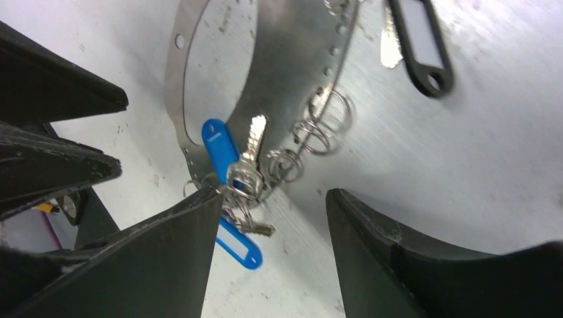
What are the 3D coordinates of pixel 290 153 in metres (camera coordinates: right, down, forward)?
(0.006, -0.003, 0.161)

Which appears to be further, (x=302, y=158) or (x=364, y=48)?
(x=302, y=158)

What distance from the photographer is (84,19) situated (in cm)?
24.7

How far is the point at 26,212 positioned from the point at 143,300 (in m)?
0.590

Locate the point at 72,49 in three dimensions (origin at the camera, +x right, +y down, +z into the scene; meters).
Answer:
(-0.197, -0.104, 0.271)

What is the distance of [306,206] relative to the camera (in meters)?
0.164

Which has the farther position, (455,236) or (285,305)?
(285,305)

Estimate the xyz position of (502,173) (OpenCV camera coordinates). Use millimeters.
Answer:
(86, 6, 109)

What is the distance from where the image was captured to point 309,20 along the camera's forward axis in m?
0.137

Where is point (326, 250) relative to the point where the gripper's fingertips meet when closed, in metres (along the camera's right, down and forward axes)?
(0.030, 0.034, 0.014)

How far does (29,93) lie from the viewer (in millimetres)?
155

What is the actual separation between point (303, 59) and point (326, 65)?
0.043ft

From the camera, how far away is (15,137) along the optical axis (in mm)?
113

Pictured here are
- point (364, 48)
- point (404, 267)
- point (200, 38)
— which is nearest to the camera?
point (404, 267)

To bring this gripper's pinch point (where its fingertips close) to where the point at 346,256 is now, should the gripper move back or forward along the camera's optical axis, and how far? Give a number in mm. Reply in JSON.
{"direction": "back", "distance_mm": 38}

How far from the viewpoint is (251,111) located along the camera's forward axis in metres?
0.169

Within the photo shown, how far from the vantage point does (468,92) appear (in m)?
0.109

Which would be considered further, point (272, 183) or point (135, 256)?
point (272, 183)

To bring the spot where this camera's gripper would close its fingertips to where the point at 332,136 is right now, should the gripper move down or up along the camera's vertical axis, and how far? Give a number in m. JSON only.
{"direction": "up", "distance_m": 0.029}

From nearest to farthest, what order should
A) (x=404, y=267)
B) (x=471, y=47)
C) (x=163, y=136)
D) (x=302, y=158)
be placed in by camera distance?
(x=404, y=267), (x=471, y=47), (x=302, y=158), (x=163, y=136)

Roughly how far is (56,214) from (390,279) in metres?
0.488

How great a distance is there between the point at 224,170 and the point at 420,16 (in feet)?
0.443

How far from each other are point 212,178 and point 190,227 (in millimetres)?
103

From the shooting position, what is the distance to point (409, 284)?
60 millimetres

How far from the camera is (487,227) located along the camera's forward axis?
0.116m

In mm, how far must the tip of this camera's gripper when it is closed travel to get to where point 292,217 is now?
30

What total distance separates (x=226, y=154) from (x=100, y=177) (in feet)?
0.233
